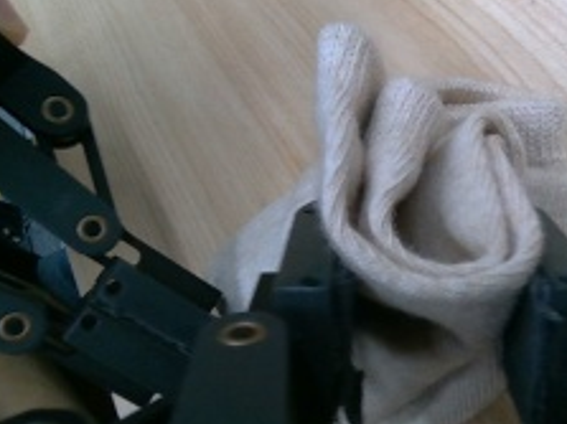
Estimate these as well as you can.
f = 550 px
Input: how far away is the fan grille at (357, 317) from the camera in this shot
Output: I can't spot any fan grille.
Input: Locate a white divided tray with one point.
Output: I don't see a white divided tray.
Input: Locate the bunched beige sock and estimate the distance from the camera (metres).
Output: (441, 204), 0.080 metres
